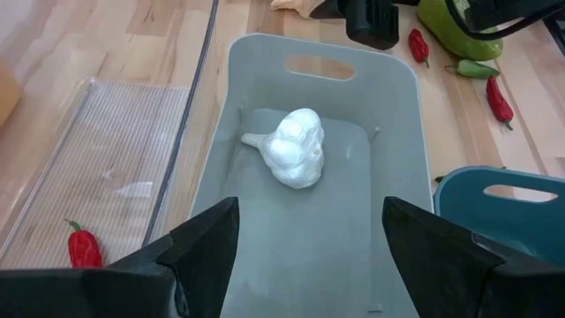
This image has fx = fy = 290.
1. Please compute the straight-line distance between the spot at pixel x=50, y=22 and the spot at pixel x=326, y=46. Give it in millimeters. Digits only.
309
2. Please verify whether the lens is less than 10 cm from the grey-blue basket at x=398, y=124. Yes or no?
no
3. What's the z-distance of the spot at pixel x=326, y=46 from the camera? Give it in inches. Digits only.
8.1
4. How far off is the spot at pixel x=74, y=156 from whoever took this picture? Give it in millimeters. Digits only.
236
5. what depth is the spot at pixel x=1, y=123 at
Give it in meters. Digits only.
0.236
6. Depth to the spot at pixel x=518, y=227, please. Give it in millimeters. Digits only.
226
